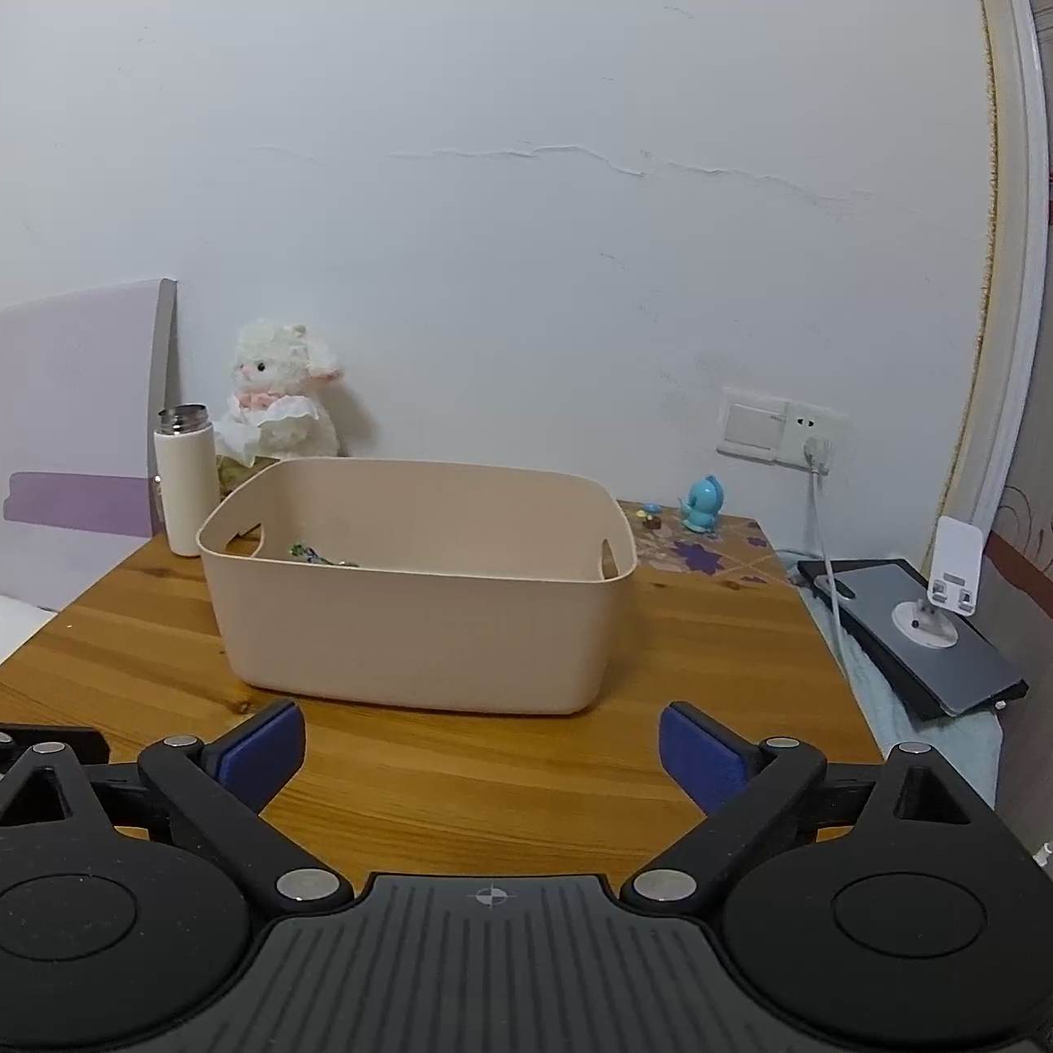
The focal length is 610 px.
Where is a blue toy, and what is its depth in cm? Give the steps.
Pixel: (703, 502)
Edge pixels: (691, 531), (712, 475)
Span in pixels = √((712 − 691)² + (531 − 475)²) = 60 px
Real span ≈ 7.5 cm
Depth = focal length × real span / span in pixels = 610 × 7.5 / 60 = 76.2 cm
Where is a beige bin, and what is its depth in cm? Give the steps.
Pixel: (483, 594)
Edge pixels: (204, 566), (621, 600)
Span in pixels = √((621 − 204)² + (600 − 566)²) = 418 px
Real span ≈ 26.3 cm
Depth = focal length × real span / span in pixels = 610 × 26.3 / 418 = 38.4 cm
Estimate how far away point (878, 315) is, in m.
0.641
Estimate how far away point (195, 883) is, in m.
0.053
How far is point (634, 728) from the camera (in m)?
0.416
